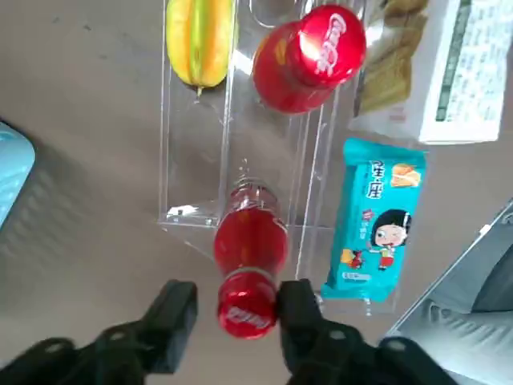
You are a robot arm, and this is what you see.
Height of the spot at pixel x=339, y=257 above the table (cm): 18
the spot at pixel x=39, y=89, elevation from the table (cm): 0
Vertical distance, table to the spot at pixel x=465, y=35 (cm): 25
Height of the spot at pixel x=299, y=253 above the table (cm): 0
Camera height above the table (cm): 38
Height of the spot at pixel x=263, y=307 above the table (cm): 27
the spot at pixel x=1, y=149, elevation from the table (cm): 6
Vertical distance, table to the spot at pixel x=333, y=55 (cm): 26
